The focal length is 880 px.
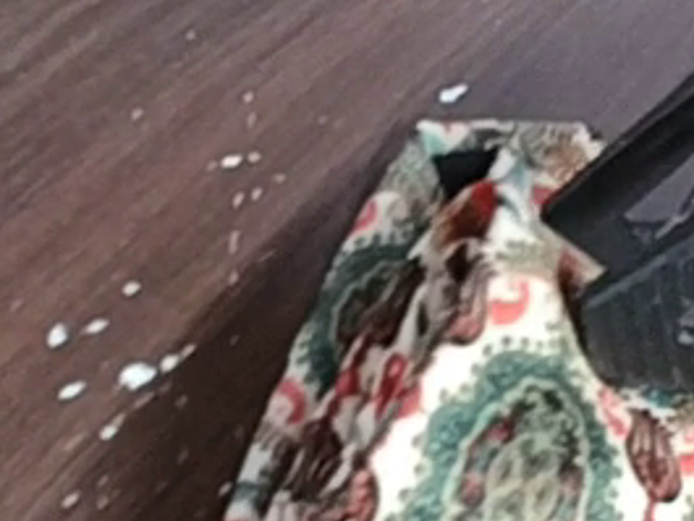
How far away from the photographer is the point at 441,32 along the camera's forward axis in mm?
216

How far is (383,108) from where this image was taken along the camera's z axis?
0.648 ft

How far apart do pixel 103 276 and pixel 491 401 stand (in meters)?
0.07

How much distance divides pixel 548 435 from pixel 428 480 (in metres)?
0.02

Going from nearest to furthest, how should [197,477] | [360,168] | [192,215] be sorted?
[197,477] → [192,215] → [360,168]

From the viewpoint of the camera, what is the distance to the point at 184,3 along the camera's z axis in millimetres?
189

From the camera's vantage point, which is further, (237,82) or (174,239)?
(237,82)

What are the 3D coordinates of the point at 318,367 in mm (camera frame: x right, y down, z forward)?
(-5, 19, 157)

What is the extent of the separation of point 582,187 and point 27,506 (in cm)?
11.3

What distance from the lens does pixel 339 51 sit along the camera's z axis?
20.0cm

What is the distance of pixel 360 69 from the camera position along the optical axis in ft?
0.66

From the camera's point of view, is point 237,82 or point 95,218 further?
point 237,82

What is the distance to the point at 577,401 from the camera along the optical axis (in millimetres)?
124

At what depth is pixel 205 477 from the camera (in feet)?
0.48

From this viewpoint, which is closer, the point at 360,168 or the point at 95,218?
the point at 95,218

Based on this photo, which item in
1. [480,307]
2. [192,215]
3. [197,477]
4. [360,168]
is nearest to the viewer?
[480,307]

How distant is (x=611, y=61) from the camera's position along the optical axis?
0.785 feet

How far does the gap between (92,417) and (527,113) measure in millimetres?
130

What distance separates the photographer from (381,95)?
0.652 feet

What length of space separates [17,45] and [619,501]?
14.1 cm

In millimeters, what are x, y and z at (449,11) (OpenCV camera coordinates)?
(26, -64, 221)

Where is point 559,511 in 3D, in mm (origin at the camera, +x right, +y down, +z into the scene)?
(29, 35, 117)

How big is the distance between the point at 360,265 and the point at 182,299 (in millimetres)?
35
